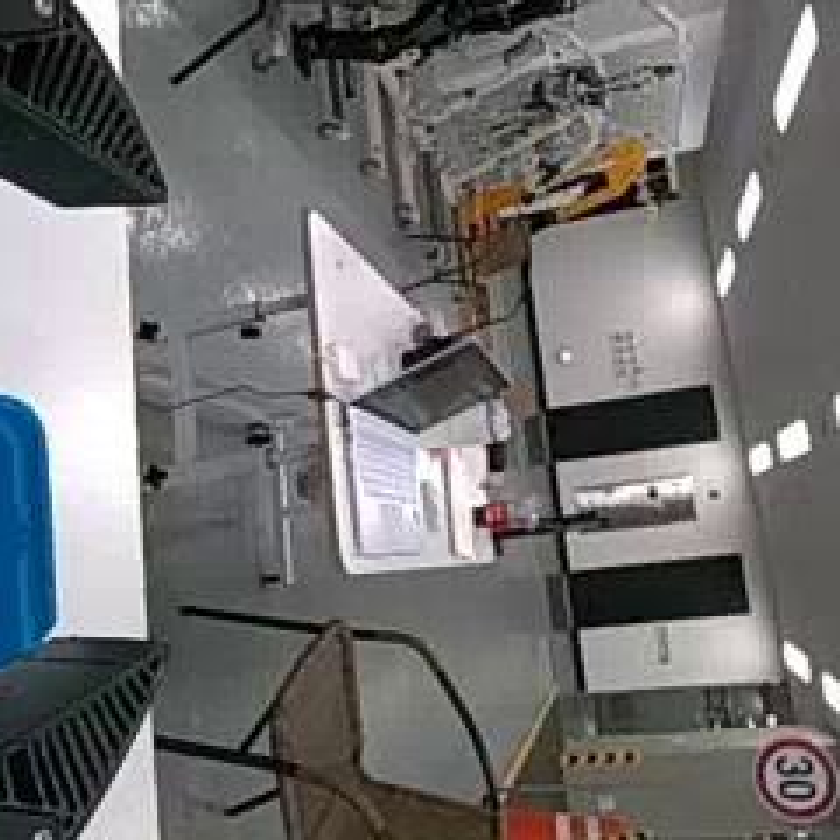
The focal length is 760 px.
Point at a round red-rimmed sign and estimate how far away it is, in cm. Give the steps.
Location: (796, 775)
Edge pixels: (756, 759), (838, 800)
Span in the image = √((838 − 756)² + (800 − 759)²) = 92 px
True span ≈ 48.0 cm
Depth = focal length × true span / span in the image = 760 × 48.0 / 92 = 396.5 cm
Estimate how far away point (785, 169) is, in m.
6.044
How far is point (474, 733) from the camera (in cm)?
183.0
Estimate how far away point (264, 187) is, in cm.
275.3
